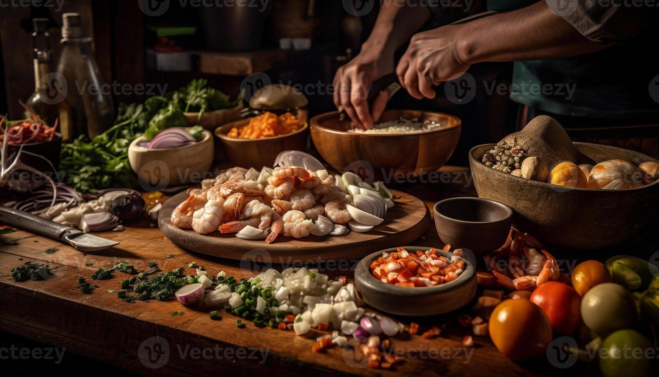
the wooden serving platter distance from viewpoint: 930 millimetres
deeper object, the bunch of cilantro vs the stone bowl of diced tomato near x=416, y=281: The bunch of cilantro
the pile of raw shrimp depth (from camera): 996 millimetres
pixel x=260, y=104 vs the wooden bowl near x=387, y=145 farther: Pixel x=260, y=104
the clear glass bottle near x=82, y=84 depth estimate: 1369 millimetres
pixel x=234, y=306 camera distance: 843 millimetres
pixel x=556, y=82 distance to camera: 1286 millimetres
